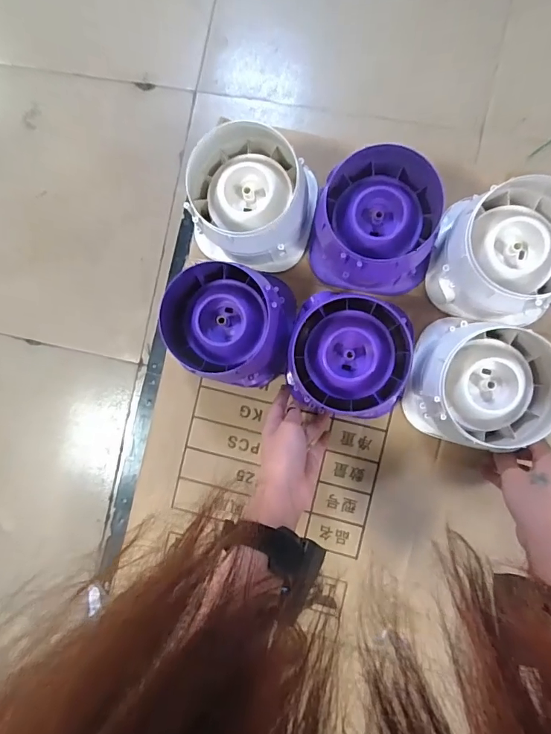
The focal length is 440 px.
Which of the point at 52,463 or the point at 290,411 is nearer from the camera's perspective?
the point at 290,411

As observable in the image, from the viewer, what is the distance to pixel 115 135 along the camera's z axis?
0.806 metres

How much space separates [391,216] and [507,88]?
497 millimetres

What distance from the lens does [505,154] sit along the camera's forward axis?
29.05 inches

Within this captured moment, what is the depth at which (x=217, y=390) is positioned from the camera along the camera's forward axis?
0.537 meters

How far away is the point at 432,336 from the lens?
0.499m

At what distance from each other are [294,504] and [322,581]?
0.191 m

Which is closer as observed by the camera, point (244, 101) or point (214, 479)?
point (214, 479)

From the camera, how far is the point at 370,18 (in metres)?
0.785

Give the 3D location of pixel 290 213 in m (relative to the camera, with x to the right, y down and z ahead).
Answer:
(0.015, -0.160, 0.456)

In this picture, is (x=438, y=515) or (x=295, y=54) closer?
(x=438, y=515)

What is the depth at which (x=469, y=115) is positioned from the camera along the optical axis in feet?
2.470

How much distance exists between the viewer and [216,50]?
2.625 feet

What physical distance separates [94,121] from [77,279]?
0.293m

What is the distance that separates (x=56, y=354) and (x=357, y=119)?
0.696 meters

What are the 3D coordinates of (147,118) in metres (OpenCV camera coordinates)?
(-0.235, -0.457, 0.806)

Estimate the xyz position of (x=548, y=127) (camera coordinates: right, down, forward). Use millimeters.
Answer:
(460, -403, 738)

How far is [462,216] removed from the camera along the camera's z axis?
0.436 meters

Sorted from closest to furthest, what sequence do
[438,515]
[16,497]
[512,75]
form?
[438,515]
[512,75]
[16,497]

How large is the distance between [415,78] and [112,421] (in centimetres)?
82.2

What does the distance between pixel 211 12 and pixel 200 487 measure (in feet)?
2.772

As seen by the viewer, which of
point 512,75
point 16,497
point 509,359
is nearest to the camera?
point 509,359

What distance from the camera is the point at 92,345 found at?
0.797 meters
